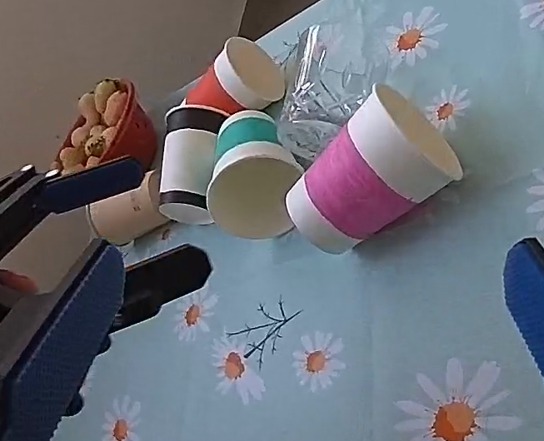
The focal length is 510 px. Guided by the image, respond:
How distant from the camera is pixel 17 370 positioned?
78 millimetres

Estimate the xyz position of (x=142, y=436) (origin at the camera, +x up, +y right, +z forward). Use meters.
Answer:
(-0.189, -0.111, 0.402)

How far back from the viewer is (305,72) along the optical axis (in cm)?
34.8

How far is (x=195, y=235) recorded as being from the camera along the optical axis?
1.572ft

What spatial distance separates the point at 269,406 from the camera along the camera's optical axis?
32.8cm

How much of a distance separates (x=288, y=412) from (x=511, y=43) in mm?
287

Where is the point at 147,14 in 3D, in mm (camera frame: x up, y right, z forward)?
(522, -331, 1225)

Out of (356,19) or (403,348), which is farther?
(356,19)

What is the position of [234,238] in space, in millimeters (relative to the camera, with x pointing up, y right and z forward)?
(-16, -32, 434)

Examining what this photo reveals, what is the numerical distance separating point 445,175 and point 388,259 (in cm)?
6.9

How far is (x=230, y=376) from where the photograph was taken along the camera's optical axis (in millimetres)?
366

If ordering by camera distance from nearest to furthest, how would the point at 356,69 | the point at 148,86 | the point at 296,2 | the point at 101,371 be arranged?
the point at 356,69 < the point at 101,371 < the point at 148,86 < the point at 296,2

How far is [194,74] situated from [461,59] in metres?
1.070

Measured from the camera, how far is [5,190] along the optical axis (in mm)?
245

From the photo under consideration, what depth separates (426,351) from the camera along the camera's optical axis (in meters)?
0.267

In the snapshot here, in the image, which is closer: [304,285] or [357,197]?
[357,197]

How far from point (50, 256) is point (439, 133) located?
76.6 cm

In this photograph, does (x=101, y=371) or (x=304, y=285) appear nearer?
(x=304, y=285)

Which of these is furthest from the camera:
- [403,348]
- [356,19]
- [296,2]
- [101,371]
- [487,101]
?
[296,2]

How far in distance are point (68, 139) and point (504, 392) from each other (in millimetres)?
621

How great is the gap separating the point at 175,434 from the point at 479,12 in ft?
1.322

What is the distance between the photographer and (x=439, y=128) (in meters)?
0.327

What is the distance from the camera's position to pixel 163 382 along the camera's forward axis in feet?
1.362
